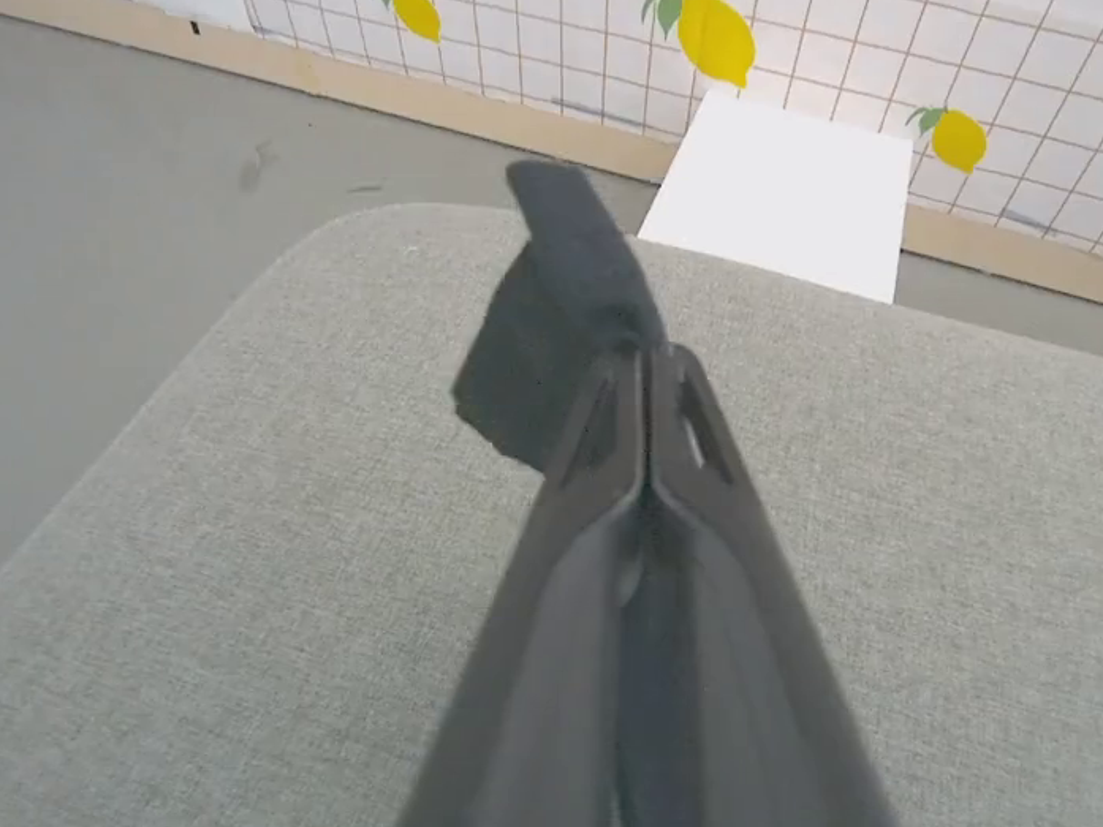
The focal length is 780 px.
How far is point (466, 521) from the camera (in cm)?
26.5
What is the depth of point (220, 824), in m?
0.204
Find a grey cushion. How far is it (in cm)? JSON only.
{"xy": [151, 734], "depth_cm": 21.9}
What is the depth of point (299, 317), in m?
0.335
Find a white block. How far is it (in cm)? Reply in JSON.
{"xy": [784, 188], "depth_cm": 73.5}
